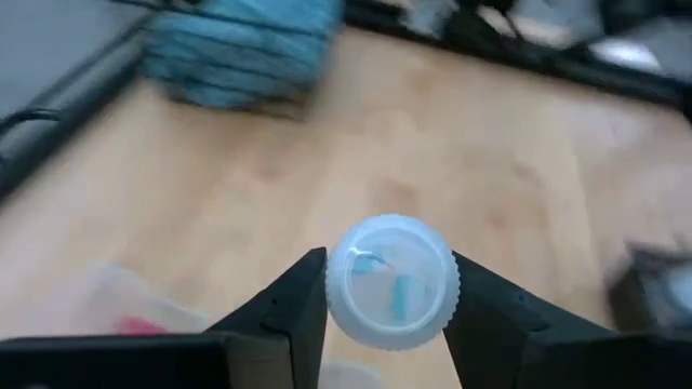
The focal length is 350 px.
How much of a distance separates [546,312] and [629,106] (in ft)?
1.971

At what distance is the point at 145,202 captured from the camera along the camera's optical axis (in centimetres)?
31.9

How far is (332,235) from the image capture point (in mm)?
324

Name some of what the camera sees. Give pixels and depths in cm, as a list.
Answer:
- ribbed round cap (434, 313): 7.9 cm
- small white round vial (391, 282): 8.0 cm

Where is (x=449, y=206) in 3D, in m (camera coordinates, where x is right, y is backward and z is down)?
(0.103, -0.360, 0.009)

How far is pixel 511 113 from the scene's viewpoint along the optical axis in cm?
46.4

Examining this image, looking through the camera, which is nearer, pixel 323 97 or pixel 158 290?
pixel 158 290

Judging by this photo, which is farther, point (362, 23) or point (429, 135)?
point (362, 23)

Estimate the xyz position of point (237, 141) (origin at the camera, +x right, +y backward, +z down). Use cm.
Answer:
(-12.0, -37.6, -6.1)

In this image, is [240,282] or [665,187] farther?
[665,187]

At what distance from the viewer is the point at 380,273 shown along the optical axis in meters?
0.080

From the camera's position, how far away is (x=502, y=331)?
2.61 inches

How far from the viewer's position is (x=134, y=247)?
29.3 centimetres

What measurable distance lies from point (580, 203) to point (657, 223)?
8.7 cm

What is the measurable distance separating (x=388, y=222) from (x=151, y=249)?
0.277 m

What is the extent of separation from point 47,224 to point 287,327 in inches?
13.37

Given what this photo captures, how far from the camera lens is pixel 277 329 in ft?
0.195

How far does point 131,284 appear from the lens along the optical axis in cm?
27.6
